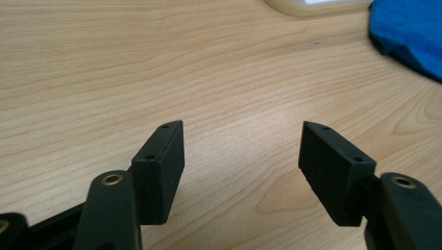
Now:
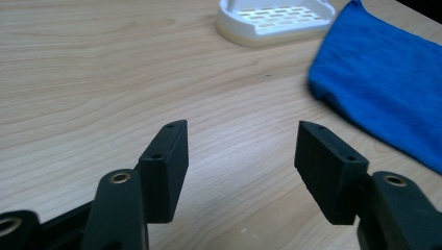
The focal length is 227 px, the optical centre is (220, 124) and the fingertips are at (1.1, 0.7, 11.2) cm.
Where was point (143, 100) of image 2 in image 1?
[204, 58]
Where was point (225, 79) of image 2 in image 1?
[276, 44]
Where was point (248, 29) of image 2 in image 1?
out of view
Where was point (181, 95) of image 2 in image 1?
[238, 55]
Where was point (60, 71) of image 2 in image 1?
[129, 29]
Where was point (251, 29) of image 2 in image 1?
out of view
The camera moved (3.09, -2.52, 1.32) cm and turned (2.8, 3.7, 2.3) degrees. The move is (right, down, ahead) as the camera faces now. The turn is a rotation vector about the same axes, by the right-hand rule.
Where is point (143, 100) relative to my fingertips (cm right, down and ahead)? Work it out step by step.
Match in image 1: (204, 58)
Lens distortion: small
Corrected for the turn = (204, 58) rotated by (-2.8, -3.7, -2.3) degrees = (187, 70)
Shift in x = 187 - 143 = 44 px
Pixels from centre = 187 - 220 = -33 px
Depth = (focal length * move right - pixels from centre * move ahead) / shift = (227 * 3.09 - (-33) * 1.32) / 44 = (701.43 - (-43.56)) / 44 = 744.99 / 44 = 16.9 cm
Right of the camera = (x - centre x) * depth / focal length = (143 - 220) * 16.9 / 227 = -5.7 cm
Down from the camera = (y - centre y) * depth / focal length = (100 - 124) * 16.9 / 227 = -1.8 cm
From the fingertips = (right, down, depth) - fingertips = (-5.7, -1.8, 16.9) - (1.1, 0.7, 11.2) = (-6.8, -2.5, 5.7) cm
Between the fingers? no
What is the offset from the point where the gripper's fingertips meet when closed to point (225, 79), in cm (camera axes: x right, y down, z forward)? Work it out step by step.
Match in image 1: (276, 44)
Lens distortion: small
Corrected for the turn = (276, 44) rotated by (-2.8, -3.7, -2.3) degrees = (257, 55)
Shift in x = 257 - 225 = 32 px
Pixels from centre = 257 - 220 = 37 px
Depth = (focal length * move right - pixels from centre * move ahead) / shift = (227 * 3.09 - 37 * 1.32) / 32 = (701.43 - 48.84) / 32 = 652.59 / 32 = 20.4 cm
Right of the camera = (x - centre x) * depth / focal length = (225 - 220) * 20.4 / 227 = 0.4 cm
Down from the camera = (y - centre y) * depth / focal length = (79 - 124) * 20.4 / 227 = -4.0 cm
From the fingertips = (right, down, depth) - fingertips = (0.4, -4.0, 20.4) - (1.1, 0.7, 11.2) = (-0.7, -4.7, 9.2) cm
Between the fingers? no
